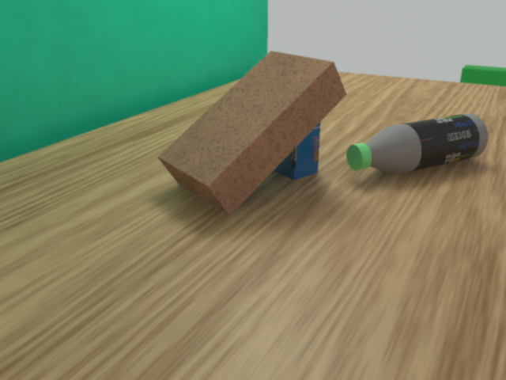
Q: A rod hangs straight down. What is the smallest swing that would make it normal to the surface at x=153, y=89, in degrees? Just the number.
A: 90
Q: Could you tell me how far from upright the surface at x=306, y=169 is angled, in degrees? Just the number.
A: 0
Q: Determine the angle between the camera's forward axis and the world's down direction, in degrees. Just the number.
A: 66
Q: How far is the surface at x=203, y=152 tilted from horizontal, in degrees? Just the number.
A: 32
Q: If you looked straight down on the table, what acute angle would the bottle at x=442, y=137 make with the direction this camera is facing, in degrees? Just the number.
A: 64
